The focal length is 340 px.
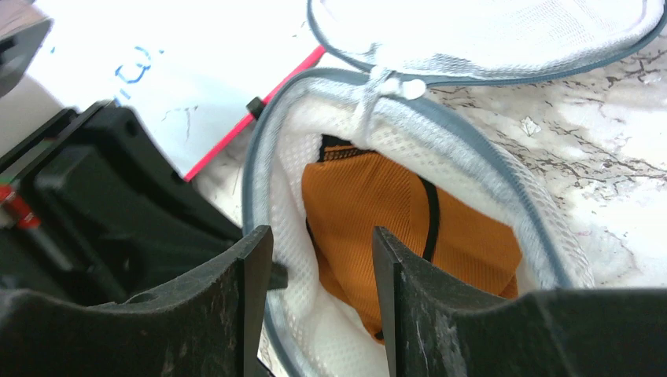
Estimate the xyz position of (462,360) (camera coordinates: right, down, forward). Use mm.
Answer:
(21, 28, 55)

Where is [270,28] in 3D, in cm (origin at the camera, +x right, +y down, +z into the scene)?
(-4.8, -11.9, 24.9)

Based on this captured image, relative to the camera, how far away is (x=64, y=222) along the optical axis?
0.430ft

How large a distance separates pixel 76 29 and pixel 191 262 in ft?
0.865

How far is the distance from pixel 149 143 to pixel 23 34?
62 millimetres

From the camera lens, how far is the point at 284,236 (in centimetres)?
18.4

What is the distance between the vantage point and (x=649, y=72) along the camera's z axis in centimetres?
16.7

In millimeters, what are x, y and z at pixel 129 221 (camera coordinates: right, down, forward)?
(-87, 13, 143)

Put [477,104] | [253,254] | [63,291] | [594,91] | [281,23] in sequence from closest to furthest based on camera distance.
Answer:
[253,254]
[63,291]
[594,91]
[477,104]
[281,23]

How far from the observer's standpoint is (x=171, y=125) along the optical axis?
12.01 inches

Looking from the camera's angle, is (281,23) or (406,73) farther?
(281,23)

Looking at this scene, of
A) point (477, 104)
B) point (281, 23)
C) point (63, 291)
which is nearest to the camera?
point (63, 291)

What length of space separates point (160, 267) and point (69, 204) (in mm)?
55

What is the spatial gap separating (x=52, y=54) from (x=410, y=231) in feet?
1.166

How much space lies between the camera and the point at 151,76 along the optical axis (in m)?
0.290

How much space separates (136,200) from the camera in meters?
0.148

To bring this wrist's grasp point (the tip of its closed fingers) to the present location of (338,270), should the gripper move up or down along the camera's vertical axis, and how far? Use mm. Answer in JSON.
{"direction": "down", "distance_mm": 30}

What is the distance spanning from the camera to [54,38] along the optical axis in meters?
0.301

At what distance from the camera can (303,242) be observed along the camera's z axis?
7.59 inches

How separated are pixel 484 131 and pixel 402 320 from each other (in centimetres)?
15.9

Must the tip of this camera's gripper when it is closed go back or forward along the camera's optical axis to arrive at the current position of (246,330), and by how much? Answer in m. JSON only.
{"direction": "back", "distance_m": 0.045}

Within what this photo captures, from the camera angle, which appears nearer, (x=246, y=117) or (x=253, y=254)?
(x=253, y=254)

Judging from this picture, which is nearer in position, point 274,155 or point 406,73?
point 406,73

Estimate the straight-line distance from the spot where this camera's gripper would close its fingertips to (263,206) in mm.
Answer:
33

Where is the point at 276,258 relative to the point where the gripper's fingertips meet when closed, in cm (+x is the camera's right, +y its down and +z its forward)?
(-2.7, 2.0, 4.2)

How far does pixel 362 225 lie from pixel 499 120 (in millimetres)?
105

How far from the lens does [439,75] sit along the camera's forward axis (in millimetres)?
128
